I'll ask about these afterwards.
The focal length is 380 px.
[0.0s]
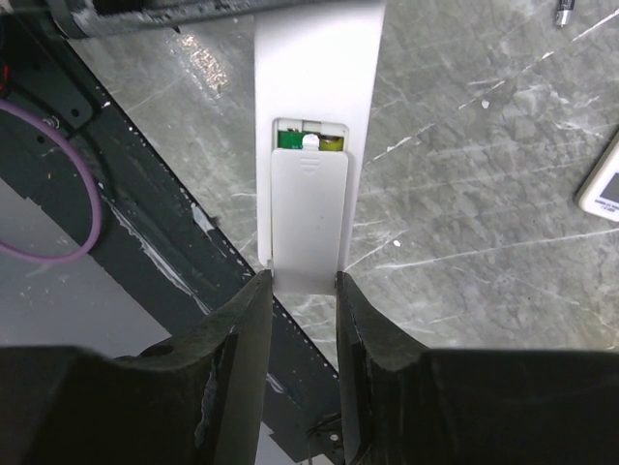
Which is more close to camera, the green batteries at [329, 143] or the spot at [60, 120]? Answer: green batteries at [329, 143]
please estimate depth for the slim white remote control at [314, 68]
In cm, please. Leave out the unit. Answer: 11.0
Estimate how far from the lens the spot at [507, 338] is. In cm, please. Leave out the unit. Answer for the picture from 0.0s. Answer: 42.3
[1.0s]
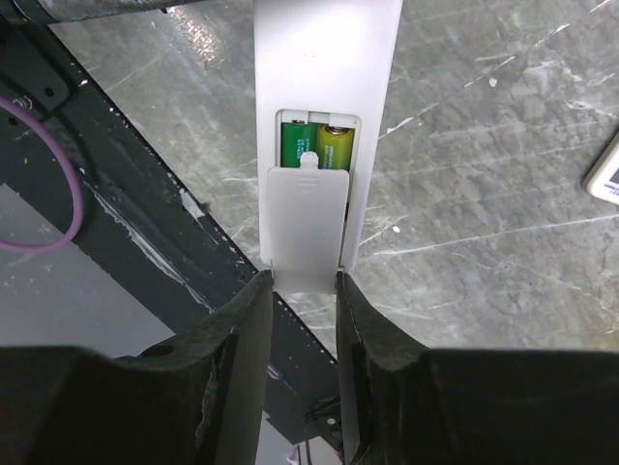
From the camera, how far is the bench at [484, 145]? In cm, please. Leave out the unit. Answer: 31.7
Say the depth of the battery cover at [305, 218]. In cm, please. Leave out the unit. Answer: 13.7
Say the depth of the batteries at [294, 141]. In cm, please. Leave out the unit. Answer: 12.3
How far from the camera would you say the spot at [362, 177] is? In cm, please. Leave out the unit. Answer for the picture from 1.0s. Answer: 13.0
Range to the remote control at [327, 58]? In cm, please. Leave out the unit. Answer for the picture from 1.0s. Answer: 10.9
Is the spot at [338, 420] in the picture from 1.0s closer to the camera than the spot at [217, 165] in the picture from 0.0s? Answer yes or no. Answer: Yes
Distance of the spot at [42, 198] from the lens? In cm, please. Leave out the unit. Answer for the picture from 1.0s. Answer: 32.3
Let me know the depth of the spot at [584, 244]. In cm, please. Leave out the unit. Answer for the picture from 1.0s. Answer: 36.8
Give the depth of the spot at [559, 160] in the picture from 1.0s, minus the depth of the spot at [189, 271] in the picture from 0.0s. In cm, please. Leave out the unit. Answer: -5.1
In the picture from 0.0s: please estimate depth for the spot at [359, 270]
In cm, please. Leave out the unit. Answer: 38.1
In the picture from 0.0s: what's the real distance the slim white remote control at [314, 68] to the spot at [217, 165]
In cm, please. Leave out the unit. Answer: 23.9
